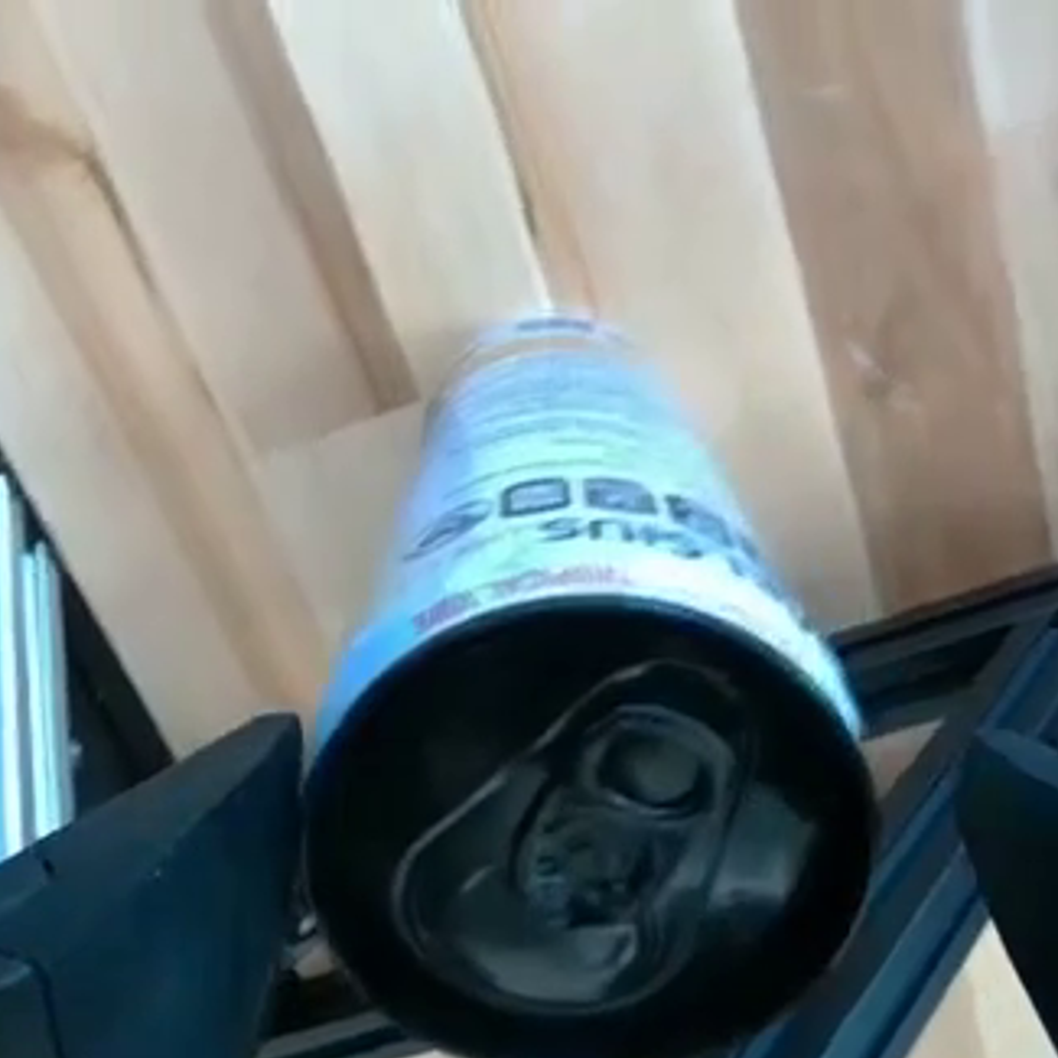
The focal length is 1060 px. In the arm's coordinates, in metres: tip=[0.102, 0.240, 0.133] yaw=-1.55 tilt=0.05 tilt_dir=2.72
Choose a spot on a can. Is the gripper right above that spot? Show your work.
Can: at (590, 812)
Going straight down, the gripper lands at: (660, 763)
Gap right in the image ≈ -0.007 m
Gap up in the image ≈ 0.001 m
Image right, in the arm's axes = (cos(yaw), sin(yaw)) = (cos(-1.55), sin(-1.55)) = (0.021, -1.000)
Image up, in the arm's axes = (-sin(yaw), cos(yaw)) = (1.000, 0.021)
Move = gap right × image right + gap up × image up = -0.007 × (0.021, -1.000) + 0.001 × (1.000, 0.021) = (0.001, 0.007) m
Target = tip + move = (0.102, 0.240) + (0.001, 0.007) = (0.103, 0.247) m
Distance to move = √(0.001² + 0.007²) = 0.007 m
Lined up (within 0.02 m)? 0.007 < 0.02, so yes
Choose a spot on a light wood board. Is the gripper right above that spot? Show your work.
Light wood board: at (1017, 249)
Going straight down, the gripper lands at: (660, 763)
Gap right in the image ≈ 0.085 m
Gap up in the image ≈ 0.037 m
Image right, in the arm's axes = (cos(yaw), sin(yaw)) = (cos(-1.55), sin(-1.55)) = (0.021, -1.000)
Image up, in the arm's axes = (-sin(yaw), cos(yaw)) = (1.000, 0.021)
Move = gap right × image right + gap up × image up = 0.085 × (0.021, -1.000) + 0.037 × (1.000, 0.021) = (0.039, -0.084) m
Target = tip + move = (0.102, 0.240) + (0.039, -0.084) = (0.141, 0.156) m
Distance to move = √(0.039² + (-0.084)²) = 0.093 m
Lined up (within 0.02 m)? 0.093 ≥ 0.02, so no
